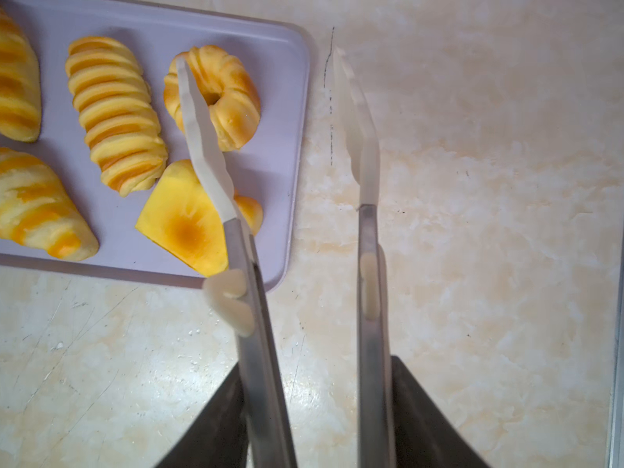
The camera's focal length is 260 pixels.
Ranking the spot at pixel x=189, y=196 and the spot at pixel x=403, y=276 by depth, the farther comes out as the spot at pixel x=403, y=276.
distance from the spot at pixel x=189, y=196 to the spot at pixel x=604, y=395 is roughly 0.501 metres
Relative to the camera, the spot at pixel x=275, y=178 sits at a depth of 0.290 metres.
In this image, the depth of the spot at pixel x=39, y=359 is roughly 0.284 metres.
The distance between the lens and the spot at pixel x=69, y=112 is 0.287 metres.
